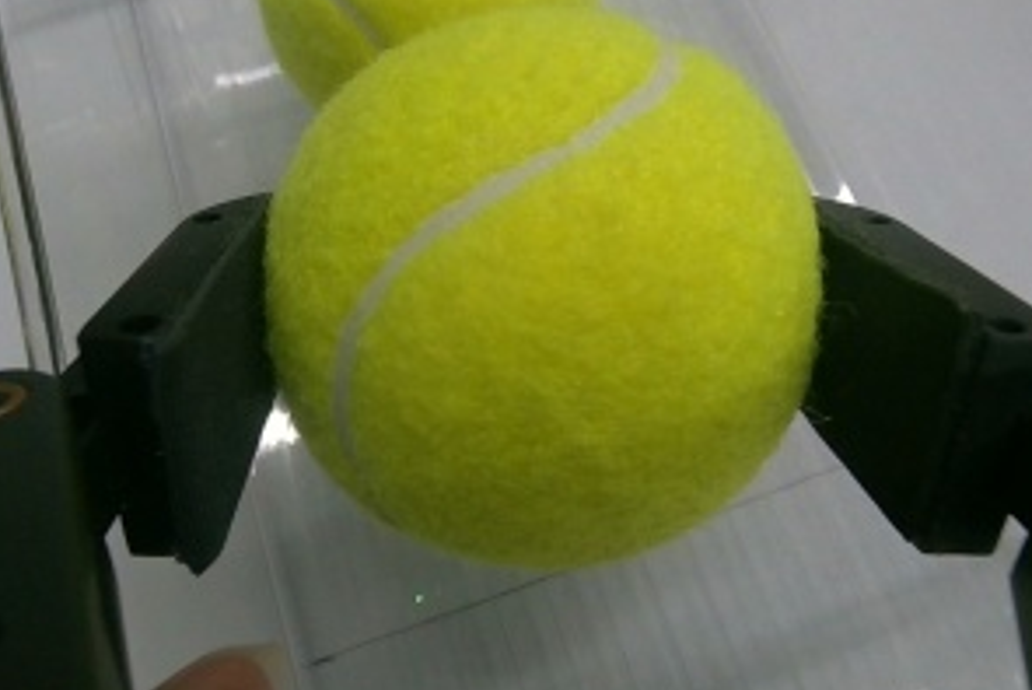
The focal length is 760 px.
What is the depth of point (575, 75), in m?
0.082
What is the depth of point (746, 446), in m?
0.087
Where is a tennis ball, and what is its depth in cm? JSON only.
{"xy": [547, 285], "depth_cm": 7.7}
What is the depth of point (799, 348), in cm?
8.9
